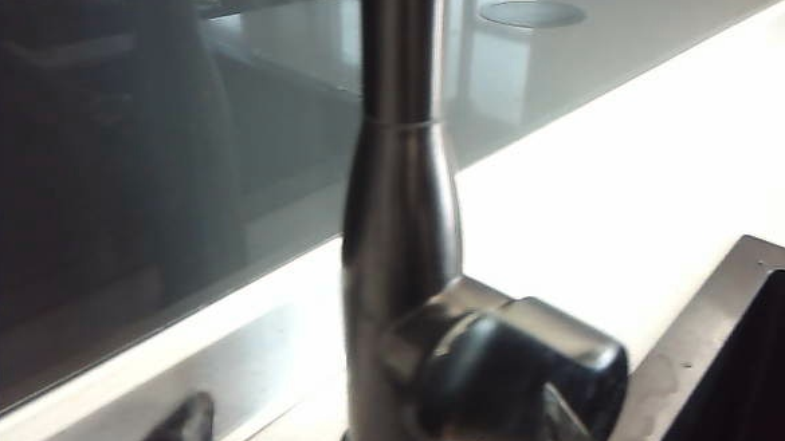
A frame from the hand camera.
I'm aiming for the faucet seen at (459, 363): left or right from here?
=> right
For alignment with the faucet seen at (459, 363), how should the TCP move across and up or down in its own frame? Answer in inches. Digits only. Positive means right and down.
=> 0.6, 1.6
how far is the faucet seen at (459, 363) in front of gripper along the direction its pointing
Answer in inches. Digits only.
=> 1.9
